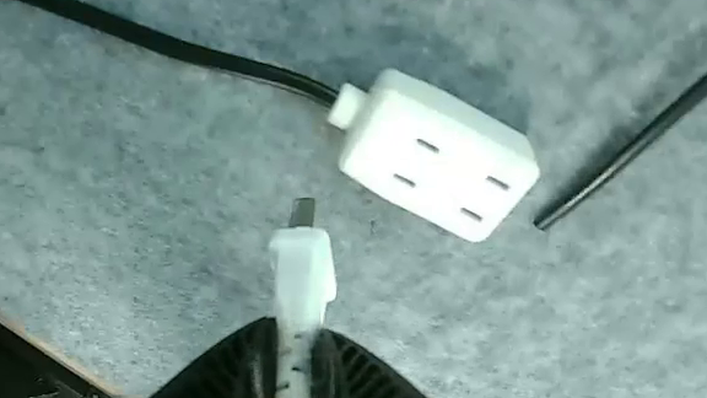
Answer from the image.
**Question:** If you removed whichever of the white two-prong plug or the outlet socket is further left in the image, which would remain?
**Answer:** The outlet socket.

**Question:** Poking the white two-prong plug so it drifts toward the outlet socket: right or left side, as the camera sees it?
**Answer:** Left.

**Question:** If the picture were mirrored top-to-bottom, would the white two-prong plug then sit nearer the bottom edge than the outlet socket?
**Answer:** No.

